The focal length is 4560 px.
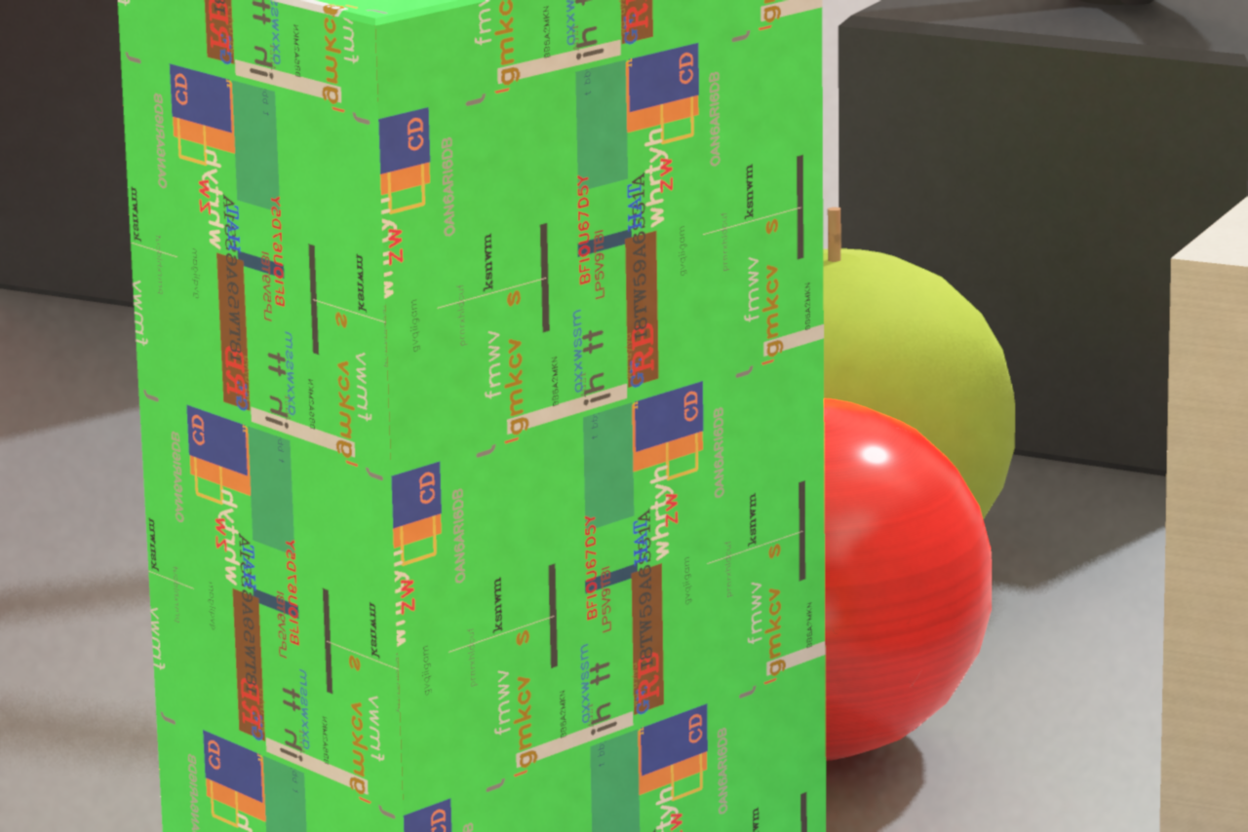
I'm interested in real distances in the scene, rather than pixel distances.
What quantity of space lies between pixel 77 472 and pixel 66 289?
127mm

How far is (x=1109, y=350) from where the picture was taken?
940mm

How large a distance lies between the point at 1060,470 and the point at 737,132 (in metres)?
0.271

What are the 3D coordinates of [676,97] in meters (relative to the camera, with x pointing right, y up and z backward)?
(0.008, 0.048, -0.683)

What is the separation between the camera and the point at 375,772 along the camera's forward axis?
0.679 metres

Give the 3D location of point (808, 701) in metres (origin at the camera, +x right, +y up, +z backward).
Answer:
(0.030, -0.046, -0.733)

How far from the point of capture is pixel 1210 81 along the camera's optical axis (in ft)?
2.992

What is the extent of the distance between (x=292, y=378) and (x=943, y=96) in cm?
29.8

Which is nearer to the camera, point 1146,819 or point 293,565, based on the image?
point 293,565

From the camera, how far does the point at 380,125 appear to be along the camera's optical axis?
644 millimetres

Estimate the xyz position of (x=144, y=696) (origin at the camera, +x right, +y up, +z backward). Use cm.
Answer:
(-8.8, -5.1, -83.7)

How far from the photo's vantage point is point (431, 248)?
0.656 m

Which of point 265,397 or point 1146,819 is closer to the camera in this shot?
point 265,397

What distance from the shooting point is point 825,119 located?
1229 millimetres

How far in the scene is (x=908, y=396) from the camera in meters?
0.849

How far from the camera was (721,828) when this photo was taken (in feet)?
2.381

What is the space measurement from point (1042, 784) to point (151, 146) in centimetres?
20.6

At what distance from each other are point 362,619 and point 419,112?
78 mm

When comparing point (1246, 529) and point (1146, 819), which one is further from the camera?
point (1146, 819)

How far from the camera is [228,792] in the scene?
0.709 meters

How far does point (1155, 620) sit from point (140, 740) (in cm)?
19.4
